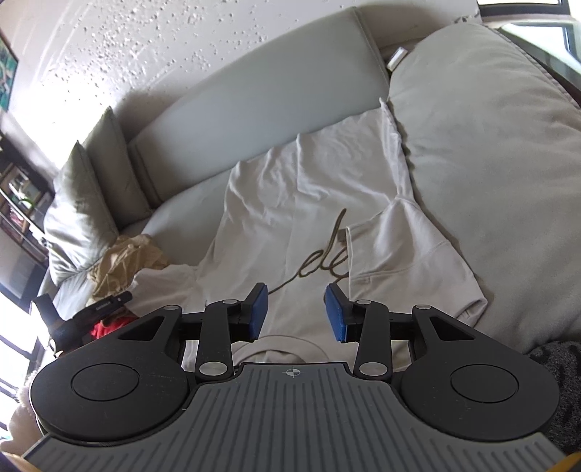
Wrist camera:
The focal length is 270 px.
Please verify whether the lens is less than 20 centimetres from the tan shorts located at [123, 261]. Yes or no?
No
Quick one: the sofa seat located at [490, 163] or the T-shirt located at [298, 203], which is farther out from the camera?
The farther one is the T-shirt.
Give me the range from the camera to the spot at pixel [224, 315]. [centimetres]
It's 8.5 centimetres away.
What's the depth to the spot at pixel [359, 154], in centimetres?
Its depth is about 45.3 centimetres.
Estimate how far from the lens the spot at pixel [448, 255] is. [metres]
Close to 0.221 metres.
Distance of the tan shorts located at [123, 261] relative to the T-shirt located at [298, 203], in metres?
About 0.374 metres, straight-line.
